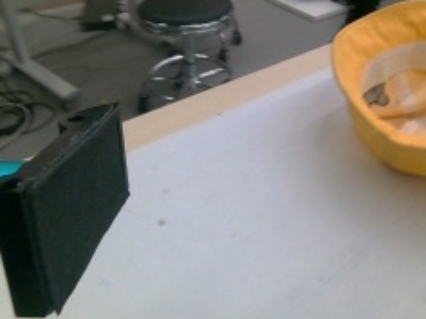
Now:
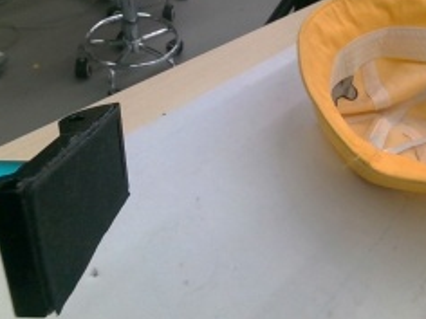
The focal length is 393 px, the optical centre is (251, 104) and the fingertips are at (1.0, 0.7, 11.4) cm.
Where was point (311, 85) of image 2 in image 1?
[344, 83]
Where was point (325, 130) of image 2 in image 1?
[358, 126]
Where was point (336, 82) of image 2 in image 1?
[368, 87]
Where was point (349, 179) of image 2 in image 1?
[378, 168]
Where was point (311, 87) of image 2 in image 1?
[344, 84]
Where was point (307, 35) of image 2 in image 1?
[341, 44]
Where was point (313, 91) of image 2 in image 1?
[345, 87]
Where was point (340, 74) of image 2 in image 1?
[371, 81]
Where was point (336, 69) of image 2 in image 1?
[368, 75]
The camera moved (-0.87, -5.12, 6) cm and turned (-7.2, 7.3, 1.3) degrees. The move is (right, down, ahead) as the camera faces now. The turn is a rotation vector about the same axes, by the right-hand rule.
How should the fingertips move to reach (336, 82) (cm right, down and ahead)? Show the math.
In image 1: (368, 87)
Lens distortion: small
Corrected for the turn = (368, 87) rotated by (7.2, -7.3, -1.3) degrees = (315, 36)
Shift in y = 36 − 82 = -46 px
Pixels from centre = 36 − 104 = -68 px
Depth = (focal length × move down − pixels from centre × move ahead) ÷ shift = (393 × (-5.12) − (-68) × 6) ÷ (-46) = (-2012.16 − (-408)) ÷ (-46) = -1604.16 ÷ (-46) = 34.9 cm
Right of the camera = (x − centre x) × depth ÷ focal length = (336 − 251) × 34.9 ÷ 393 = 7.5 cm
Down from the camera = (y − centre y) × depth ÷ focal length = (82 − 104) × 34.9 ÷ 393 = -2.0 cm
Offset = (right, down, depth) − fingertips = (7.5, -2.0, 34.9) − (1.0, 0.7, 11.4) = (6.5, -2.7, 23.5) cm
Between the fingers? no
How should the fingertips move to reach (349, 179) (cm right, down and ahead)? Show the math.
In image 1: (378, 168)
Lens distortion: small
Corrected for the turn = (378, 168) rotated by (7.2, -7.3, -1.3) degrees = (324, 115)
Shift in y = 115 − 179 = -64 px
Pixels from centre = 115 − 104 = 11 px
Depth = (focal length × move down − pixels from centre × move ahead) ÷ shift = (393 × (-5.12) − 11 × 6) ÷ (-64) = (-2012.16 − 66) ÷ (-64) = -2078.16 ÷ (-64) = 32.5 cm
Right of the camera = (x − centre x) × depth ÷ focal length = (349 − 251) × 32.5 ÷ 393 = 8.1 cm
Down from the camera = (y − centre y) × depth ÷ focal length = (179 − 104) × 32.5 ÷ 393 = 6.2 cm
Offset = (right, down, depth) − fingertips = (8.1, 6.2, 32.5) − (1.0, 0.7, 11.4) = (7.1, 5.5, 21.1) cm
Between the fingers? no
